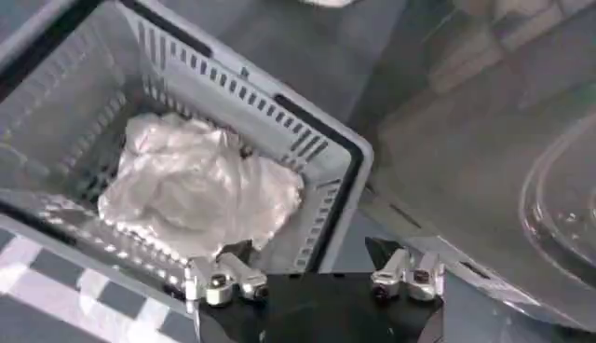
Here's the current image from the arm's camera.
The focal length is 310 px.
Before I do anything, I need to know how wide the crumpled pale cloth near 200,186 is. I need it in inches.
10.7 in
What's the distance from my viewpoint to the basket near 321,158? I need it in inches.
18.2 in
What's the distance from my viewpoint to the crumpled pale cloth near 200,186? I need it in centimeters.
47.1 cm
